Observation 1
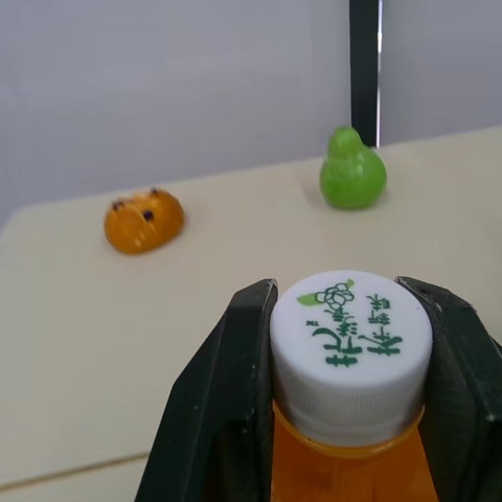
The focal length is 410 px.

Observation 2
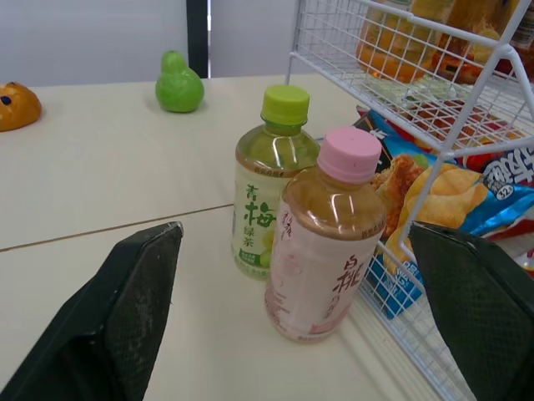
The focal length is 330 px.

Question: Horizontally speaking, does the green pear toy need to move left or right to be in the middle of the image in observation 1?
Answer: left

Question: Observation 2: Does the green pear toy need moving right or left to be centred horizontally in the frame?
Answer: right

